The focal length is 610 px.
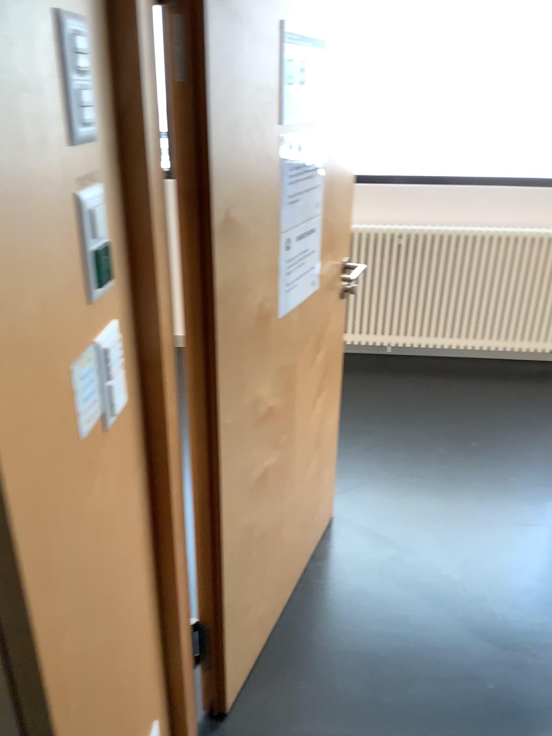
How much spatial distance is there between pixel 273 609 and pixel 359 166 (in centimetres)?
143

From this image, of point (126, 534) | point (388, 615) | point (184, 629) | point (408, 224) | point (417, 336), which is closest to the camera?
point (126, 534)

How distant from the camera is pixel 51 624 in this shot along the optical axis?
0.76 meters

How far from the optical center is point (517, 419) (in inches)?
126

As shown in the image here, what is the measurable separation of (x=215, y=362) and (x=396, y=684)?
1.15 meters

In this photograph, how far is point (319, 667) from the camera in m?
1.81

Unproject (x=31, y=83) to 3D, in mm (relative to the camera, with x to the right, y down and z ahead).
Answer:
(-260, -296, 653)

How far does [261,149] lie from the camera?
1.29 m

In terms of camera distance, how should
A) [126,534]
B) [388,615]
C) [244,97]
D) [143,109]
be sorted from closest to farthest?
[143,109]
[126,534]
[244,97]
[388,615]

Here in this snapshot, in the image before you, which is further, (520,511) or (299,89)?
(520,511)

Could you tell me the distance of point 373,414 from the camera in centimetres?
321

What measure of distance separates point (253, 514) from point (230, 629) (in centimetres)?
31

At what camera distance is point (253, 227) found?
1.32m

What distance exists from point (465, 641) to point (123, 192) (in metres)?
1.69

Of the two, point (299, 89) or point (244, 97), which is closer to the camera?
point (244, 97)

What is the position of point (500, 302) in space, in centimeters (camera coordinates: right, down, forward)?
(134, -35, 365)

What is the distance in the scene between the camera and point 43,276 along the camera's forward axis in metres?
0.70

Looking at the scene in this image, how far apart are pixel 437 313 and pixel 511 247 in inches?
22.2

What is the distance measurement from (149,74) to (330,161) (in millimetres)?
827

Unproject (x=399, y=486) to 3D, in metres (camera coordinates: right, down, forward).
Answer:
(0.54, 0.54, 2.64)

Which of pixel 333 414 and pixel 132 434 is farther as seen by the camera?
pixel 333 414

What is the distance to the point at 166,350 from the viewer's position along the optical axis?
3.69ft

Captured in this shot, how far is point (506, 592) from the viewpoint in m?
2.09
